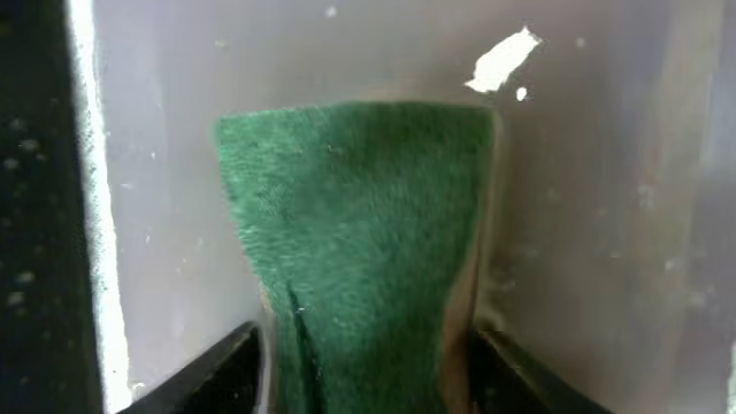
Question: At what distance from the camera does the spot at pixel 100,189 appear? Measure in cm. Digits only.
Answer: 10.6

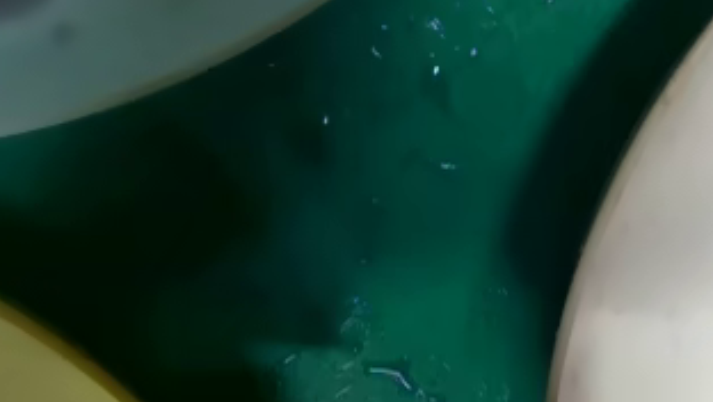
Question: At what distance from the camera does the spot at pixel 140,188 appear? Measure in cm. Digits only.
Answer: 10.7

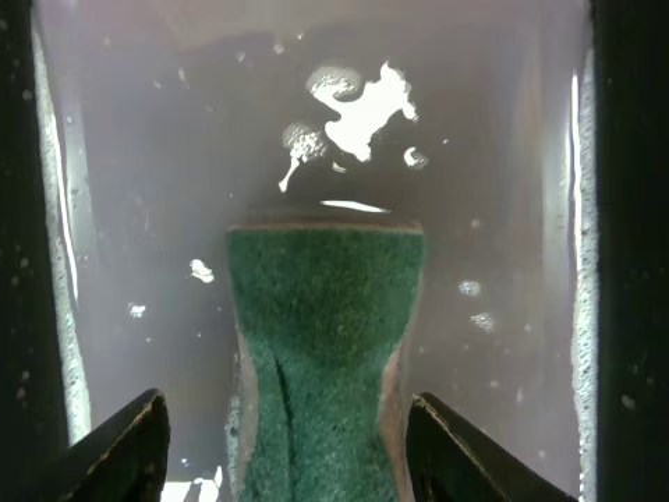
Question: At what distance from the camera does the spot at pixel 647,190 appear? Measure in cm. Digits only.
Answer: 13.2

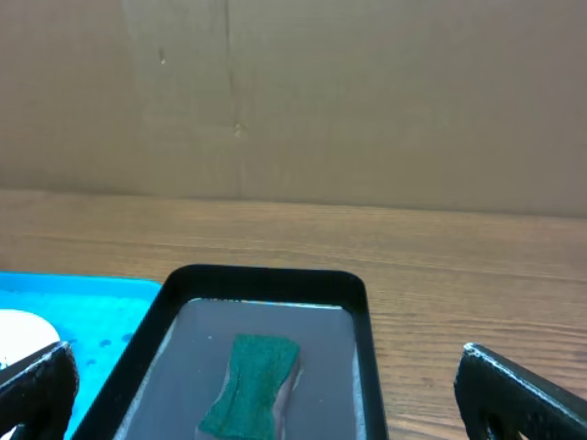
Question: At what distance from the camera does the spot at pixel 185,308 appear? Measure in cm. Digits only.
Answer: 38.9

